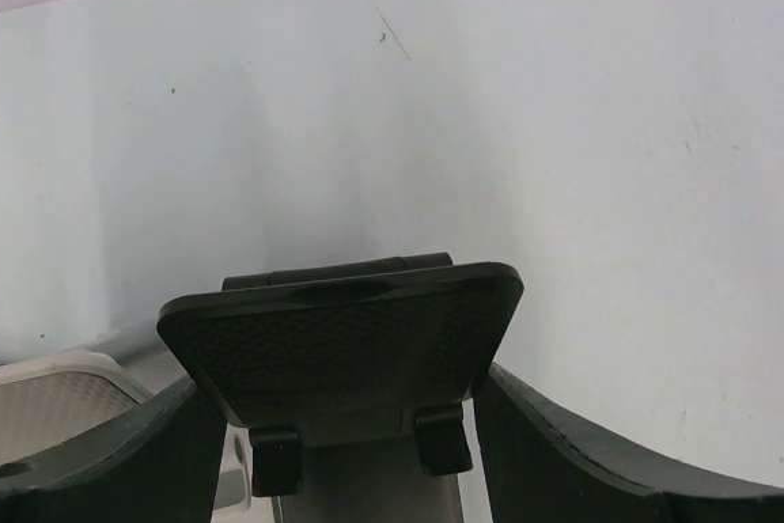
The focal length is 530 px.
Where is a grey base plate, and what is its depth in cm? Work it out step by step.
Pixel: (368, 518)
Edges: (284, 522), (460, 498)
Apparent span = sqrt((460 - 284)^2 + (522 - 498)^2) = 178 px
Physical span: about 7.0 cm
Distance = focal length * physical span / apparent span = 530 * 7.0 / 178 = 20.8 cm
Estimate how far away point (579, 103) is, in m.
0.232
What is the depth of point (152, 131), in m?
0.245
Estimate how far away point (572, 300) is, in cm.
22.0
